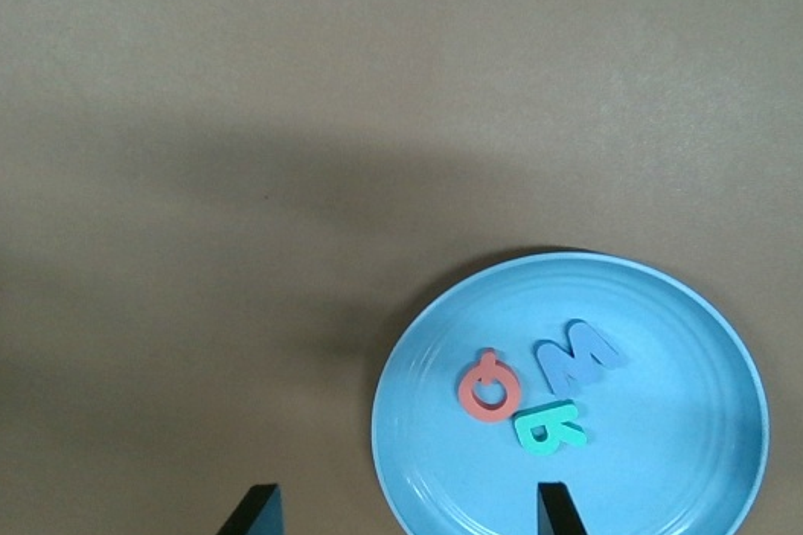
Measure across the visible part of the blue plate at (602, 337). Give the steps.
Physical size ≈ 19.4 cm
Opposite edges: (374, 460), (763, 390)
Apparent size = √((763 - 374)² + (460 - 390)²) = 395 px
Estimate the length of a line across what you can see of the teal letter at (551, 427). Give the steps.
Physical size ≈ 2.8 cm
Opposite edges: (518, 437), (571, 422)
Apparent size = √((571 - 518)² + (437 - 422)²) = 55 px
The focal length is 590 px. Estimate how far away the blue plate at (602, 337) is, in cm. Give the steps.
Depth = focal length × physical size / apparent size = 590 × 19.4 / 395 = 29.0 cm
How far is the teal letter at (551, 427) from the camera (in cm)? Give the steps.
Depth = focal length × physical size / apparent size = 590 × 2.8 / 55 = 30.0 cm
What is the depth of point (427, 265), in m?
0.304
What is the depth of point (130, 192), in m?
0.311
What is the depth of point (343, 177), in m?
0.298
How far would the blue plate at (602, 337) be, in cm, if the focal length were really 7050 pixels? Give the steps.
Depth = focal length × physical size / apparent size = 7050 × 19.4 / 395 = 346.3 cm
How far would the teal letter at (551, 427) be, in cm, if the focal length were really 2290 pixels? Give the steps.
Depth = focal length × physical size / apparent size = 2290 × 2.8 / 55 = 116.6 cm
